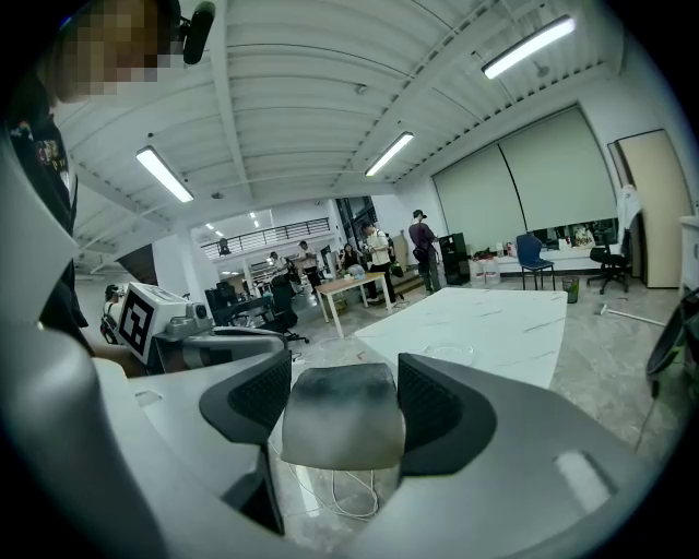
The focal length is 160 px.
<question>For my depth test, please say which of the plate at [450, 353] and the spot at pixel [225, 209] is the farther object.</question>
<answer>That's the spot at pixel [225, 209].</answer>
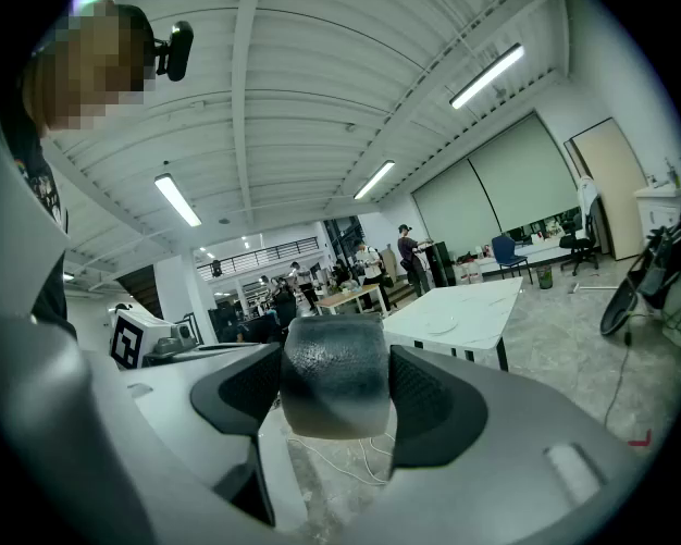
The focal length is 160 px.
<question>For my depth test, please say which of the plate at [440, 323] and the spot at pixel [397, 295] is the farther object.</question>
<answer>That's the spot at pixel [397, 295].</answer>
